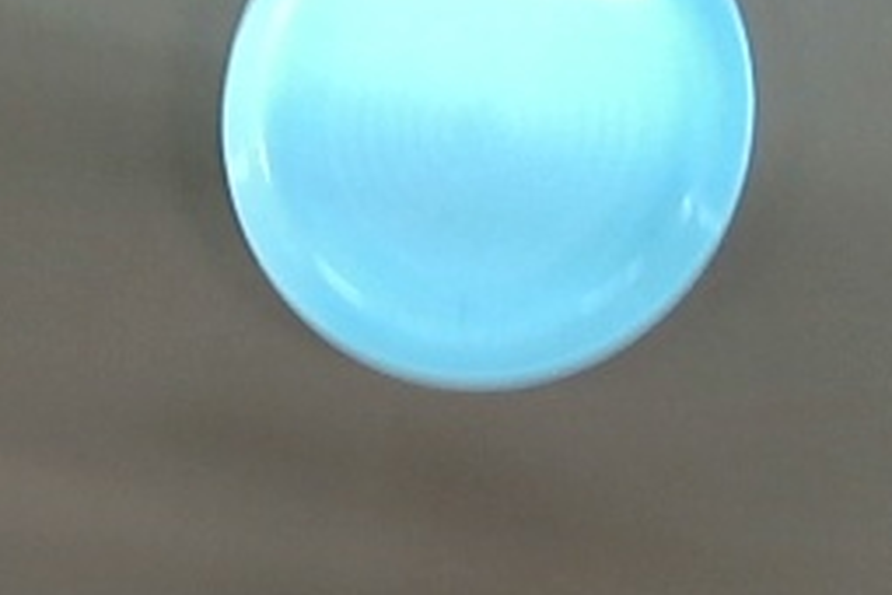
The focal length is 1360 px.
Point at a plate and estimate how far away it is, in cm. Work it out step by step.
Pixel: (491, 96)
Edges: (225, 113), (753, 113)
Size in the image = 753 - 225 = 528 px
Real size ~ 18.5 cm
Depth = focal length * real size / size in the image = 1360 * 18.5 / 528 = 47.7 cm
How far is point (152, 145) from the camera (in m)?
0.510
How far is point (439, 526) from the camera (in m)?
0.549
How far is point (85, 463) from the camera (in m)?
0.560
